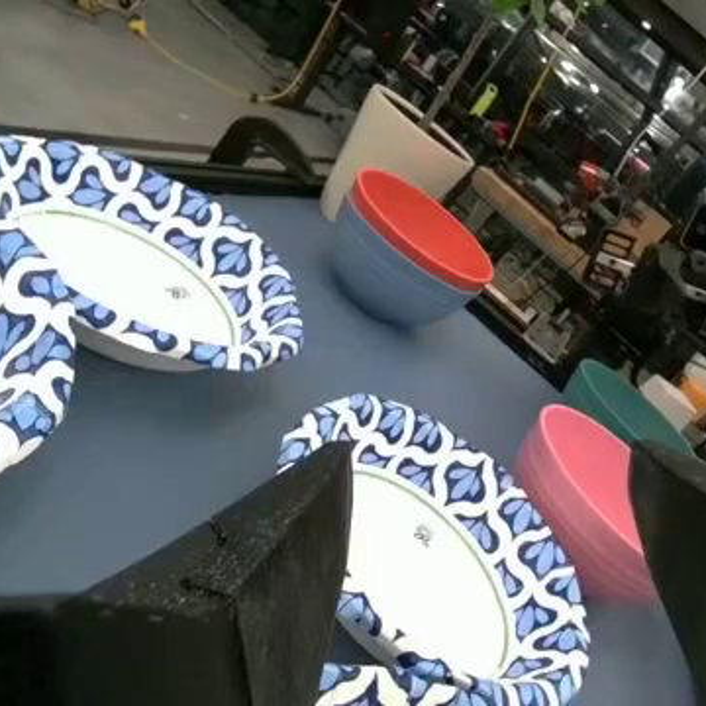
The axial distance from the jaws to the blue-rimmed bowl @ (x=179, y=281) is 30.0 cm.
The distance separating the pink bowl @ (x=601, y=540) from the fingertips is 29.4 cm.
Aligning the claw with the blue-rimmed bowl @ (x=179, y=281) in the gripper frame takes 17.5 cm to the left and 3.7 cm down.
